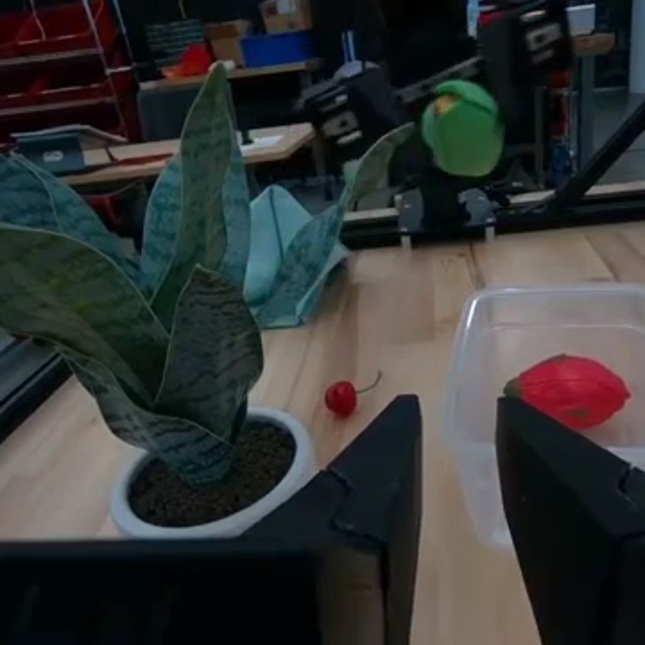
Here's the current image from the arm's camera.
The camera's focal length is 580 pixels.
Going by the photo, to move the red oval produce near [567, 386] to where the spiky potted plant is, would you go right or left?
Left
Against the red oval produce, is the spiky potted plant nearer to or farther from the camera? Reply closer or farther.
Closer
